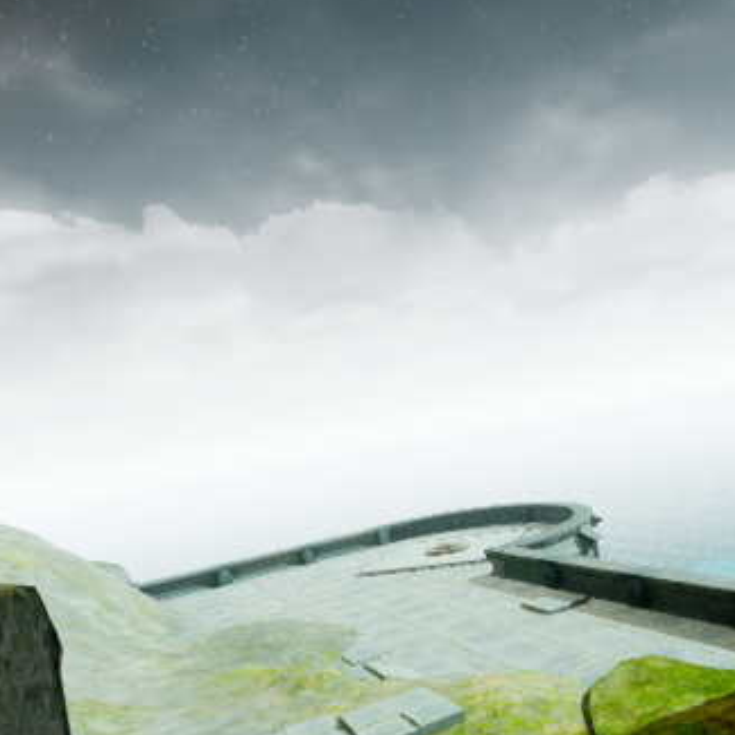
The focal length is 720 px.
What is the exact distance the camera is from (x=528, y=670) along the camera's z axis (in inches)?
503

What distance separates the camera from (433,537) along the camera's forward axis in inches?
1329

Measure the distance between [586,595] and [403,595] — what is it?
21.8 ft

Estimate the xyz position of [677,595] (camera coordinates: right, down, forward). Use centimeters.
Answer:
(714, 527, 1520)

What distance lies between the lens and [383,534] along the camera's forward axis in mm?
34167

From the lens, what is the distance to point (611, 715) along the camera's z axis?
930 centimetres

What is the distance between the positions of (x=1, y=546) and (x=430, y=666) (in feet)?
53.8

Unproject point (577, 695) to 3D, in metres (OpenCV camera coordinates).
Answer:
(3.42, 5.36, 10.78)

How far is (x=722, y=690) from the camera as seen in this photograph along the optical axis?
909cm

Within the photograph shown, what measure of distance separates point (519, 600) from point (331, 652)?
5.58m

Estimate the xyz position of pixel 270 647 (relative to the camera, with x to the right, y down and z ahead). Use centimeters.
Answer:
(-233, 703, 1775)

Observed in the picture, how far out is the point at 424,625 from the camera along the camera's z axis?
1882 cm

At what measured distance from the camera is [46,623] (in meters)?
2.58

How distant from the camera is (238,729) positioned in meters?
12.6

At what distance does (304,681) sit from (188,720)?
225 cm

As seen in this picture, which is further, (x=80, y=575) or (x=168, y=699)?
(x=80, y=575)

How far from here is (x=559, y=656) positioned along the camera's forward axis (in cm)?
1418

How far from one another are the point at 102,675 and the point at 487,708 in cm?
996

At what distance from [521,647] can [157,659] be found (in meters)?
9.31
